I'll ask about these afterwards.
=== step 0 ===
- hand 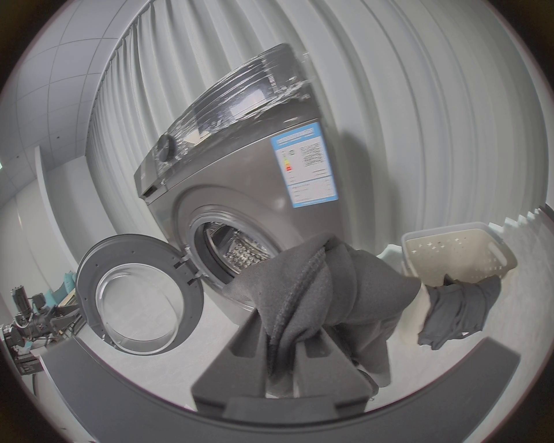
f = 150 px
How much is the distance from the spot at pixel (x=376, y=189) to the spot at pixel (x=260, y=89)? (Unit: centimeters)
68.4
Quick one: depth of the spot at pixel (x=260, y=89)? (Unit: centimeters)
15.8
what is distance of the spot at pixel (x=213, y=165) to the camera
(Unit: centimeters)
24.7
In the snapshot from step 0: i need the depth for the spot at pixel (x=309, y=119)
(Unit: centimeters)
16.7
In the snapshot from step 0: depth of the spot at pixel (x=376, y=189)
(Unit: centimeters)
62.9
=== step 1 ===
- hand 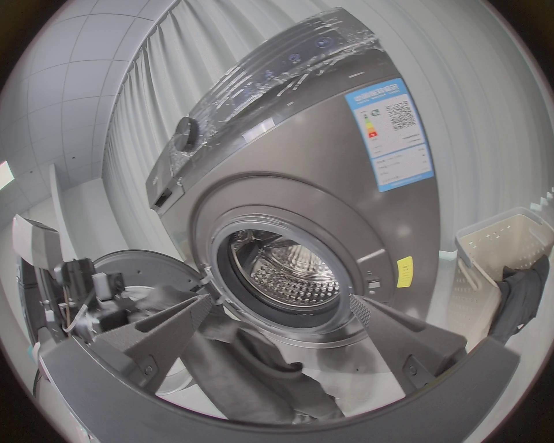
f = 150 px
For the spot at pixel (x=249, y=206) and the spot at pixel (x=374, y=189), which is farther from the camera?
spot at pixel (x=249, y=206)
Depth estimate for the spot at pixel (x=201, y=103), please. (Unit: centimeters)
18.9
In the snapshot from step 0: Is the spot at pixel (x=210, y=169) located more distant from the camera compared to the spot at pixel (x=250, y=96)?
Yep.
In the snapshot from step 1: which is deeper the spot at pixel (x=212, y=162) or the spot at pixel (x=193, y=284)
spot at pixel (x=193, y=284)
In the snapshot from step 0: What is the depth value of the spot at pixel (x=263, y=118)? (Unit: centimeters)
18.1
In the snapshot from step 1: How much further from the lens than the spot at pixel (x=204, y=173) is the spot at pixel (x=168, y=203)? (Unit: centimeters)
9.0
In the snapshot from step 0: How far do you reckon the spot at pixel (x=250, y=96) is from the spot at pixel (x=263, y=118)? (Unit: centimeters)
3.7
